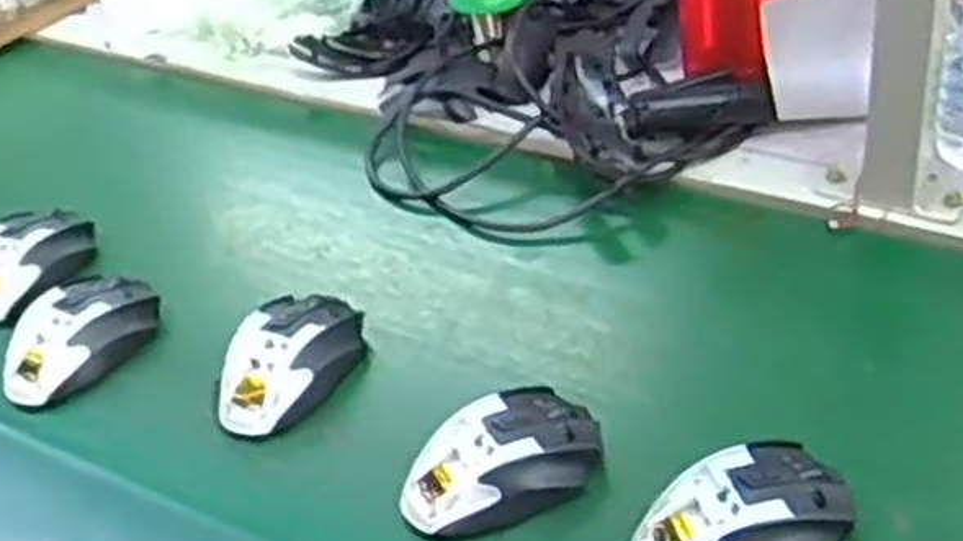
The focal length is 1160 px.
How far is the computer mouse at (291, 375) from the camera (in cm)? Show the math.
Opposite edges: (343, 299), (224, 431)
True span ~ 11.3 cm
Apparent span = sqrt((343 - 224)**2 + (431 - 299)**2) = 178 px
Distance = focal length * true span / apparent span = 1160 * 11.3 / 178 = 73.6 cm
